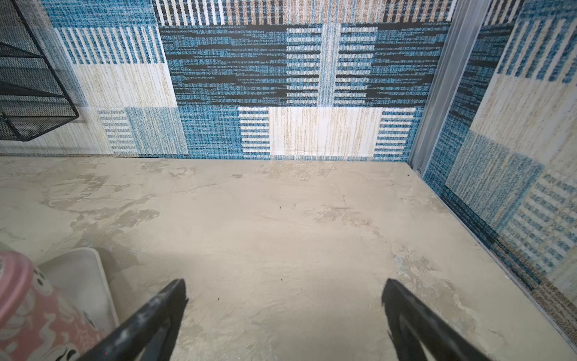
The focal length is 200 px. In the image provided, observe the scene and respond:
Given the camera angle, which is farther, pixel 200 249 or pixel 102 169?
pixel 102 169

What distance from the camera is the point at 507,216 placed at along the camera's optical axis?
11.63 inches

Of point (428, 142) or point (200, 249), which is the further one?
point (428, 142)

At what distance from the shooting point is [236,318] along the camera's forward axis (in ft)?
0.66

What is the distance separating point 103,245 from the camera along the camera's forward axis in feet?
0.90

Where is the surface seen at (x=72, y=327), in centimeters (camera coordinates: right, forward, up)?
(-14.0, 13.3, -9.2)

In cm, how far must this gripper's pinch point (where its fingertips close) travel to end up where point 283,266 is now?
16.1

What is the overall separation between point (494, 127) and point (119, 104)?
0.73 m

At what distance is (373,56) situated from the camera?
40.2 cm

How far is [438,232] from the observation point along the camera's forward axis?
0.953ft

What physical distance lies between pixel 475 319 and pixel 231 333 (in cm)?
23.8

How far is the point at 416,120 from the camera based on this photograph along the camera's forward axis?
45.5cm

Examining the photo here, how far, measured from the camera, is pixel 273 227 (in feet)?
0.98

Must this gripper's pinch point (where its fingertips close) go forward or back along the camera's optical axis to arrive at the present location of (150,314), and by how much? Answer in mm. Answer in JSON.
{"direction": "back", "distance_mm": 22}

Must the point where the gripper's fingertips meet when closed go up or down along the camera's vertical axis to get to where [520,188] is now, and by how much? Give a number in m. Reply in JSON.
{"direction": "up", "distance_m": 0.037}

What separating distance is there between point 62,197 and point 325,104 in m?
0.53

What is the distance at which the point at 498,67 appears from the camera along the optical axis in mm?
310

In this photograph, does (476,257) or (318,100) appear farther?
(318,100)

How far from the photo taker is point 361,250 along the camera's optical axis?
0.27 meters

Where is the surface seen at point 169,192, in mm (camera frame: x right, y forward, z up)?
(-213, 373, -25)

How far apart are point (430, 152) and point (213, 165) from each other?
0.49 metres

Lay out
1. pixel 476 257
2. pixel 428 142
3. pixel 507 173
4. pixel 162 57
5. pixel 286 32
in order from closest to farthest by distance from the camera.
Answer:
pixel 476 257, pixel 507 173, pixel 286 32, pixel 162 57, pixel 428 142

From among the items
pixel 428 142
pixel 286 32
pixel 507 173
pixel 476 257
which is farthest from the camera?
pixel 428 142

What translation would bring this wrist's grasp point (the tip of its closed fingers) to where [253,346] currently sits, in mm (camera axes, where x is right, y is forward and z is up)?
(-27, 88, -92)

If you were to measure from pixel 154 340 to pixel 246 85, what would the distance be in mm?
439

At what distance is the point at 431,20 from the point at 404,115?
0.16 m

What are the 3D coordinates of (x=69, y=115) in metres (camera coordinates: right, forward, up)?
(-0.490, 0.460, 0.134)
